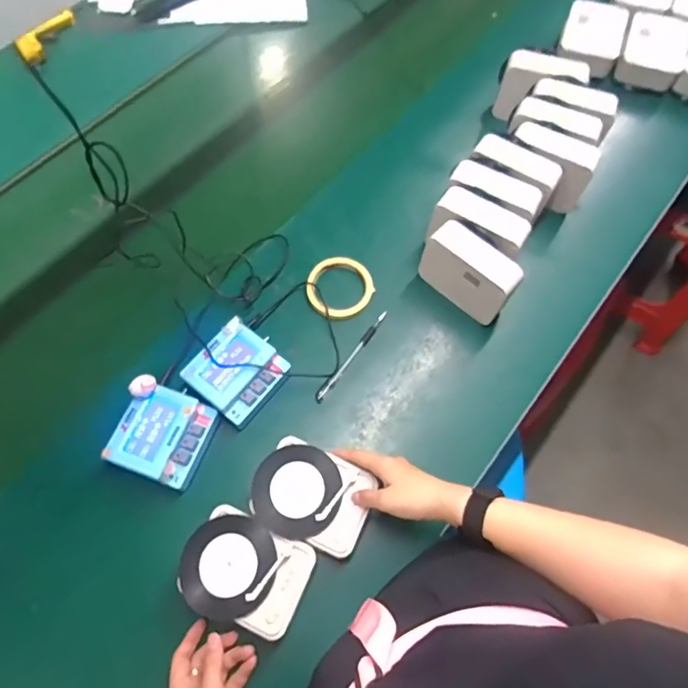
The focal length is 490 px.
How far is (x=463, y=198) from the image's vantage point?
657 millimetres

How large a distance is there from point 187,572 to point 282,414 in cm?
20.9

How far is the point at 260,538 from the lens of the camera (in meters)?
0.535

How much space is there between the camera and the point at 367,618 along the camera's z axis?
417 millimetres

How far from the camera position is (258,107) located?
0.859 m

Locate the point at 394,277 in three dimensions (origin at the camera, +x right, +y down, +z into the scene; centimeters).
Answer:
(7.3, -9.6, 71.6)

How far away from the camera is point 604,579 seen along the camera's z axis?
0.377 m

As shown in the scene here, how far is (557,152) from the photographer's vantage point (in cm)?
71.6

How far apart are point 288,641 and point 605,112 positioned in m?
0.825

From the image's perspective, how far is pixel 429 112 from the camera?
2.820 ft

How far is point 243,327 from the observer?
0.632m

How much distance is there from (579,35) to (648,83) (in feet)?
0.485

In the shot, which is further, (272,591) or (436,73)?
(436,73)

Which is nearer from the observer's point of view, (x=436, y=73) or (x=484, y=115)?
(x=484, y=115)

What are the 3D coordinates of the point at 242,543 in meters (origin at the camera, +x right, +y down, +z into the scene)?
(-0.111, 0.217, 0.533)

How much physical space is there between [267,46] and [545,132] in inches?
21.83

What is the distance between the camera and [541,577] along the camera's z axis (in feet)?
1.403

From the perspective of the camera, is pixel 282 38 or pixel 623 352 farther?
pixel 623 352

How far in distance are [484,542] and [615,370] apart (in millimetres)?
1298

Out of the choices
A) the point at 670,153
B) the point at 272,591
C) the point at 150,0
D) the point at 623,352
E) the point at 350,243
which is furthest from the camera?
the point at 623,352

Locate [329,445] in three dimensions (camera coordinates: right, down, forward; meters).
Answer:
(-0.019, 0.130, 0.628)

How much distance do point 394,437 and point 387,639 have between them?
26.9cm

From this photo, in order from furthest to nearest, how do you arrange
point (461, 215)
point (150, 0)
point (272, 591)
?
point (150, 0) > point (461, 215) > point (272, 591)
